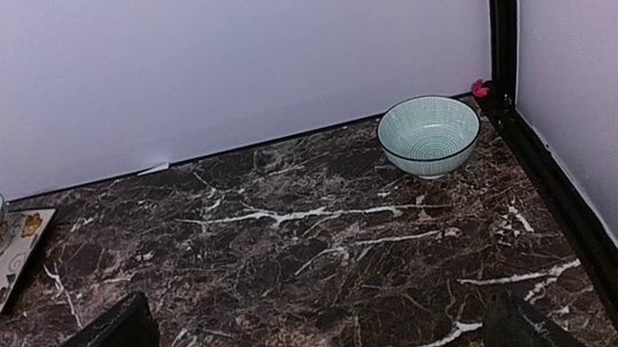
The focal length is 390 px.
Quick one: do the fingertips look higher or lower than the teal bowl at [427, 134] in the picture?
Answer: lower
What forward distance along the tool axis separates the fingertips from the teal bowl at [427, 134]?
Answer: around 0.333 m
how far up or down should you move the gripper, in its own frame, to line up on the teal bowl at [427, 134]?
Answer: 0.118 m down
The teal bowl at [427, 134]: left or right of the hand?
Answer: right
